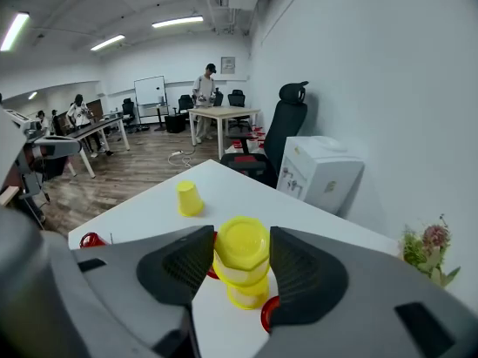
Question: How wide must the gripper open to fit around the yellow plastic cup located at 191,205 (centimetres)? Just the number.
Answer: 5.4

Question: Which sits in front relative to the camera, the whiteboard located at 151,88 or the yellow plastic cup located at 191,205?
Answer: yellow plastic cup

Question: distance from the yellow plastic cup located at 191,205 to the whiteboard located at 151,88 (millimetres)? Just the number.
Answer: 5227

